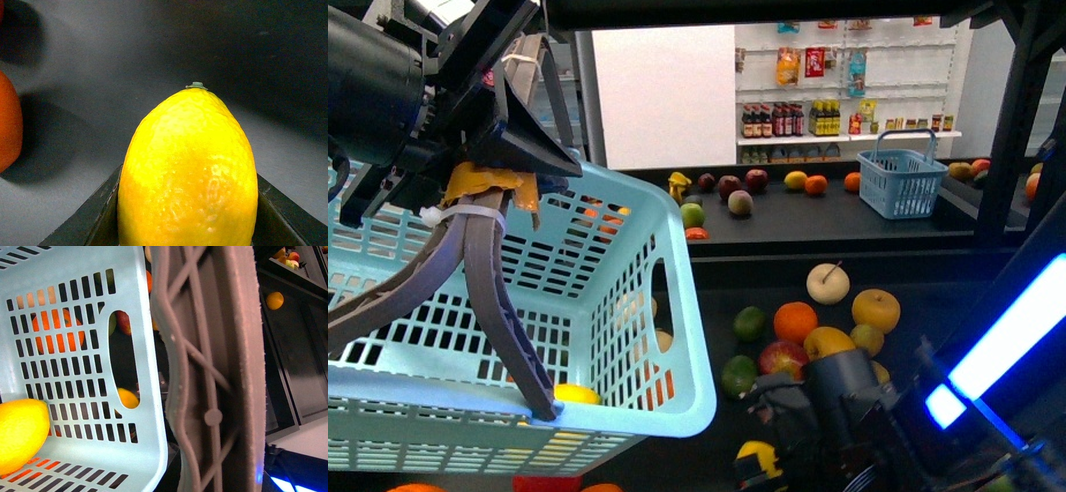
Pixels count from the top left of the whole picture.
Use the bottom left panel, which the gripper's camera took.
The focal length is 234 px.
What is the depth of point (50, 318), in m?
0.262
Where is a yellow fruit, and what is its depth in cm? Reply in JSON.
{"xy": [20, 433], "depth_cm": 24.6}
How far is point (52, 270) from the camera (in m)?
0.247
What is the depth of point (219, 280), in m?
0.066
